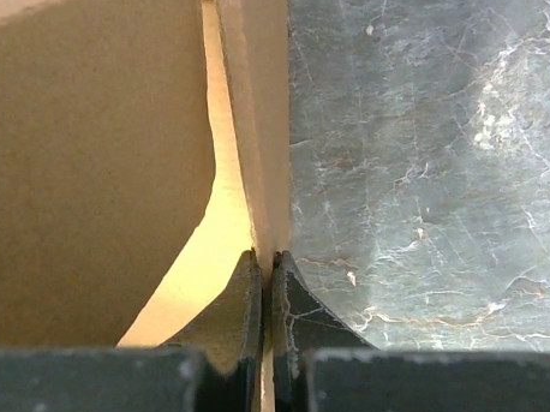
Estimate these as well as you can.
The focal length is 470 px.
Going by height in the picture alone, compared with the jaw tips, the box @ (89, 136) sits higher.
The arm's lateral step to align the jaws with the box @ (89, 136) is 35 mm left.
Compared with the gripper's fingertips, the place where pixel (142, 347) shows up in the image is lower.
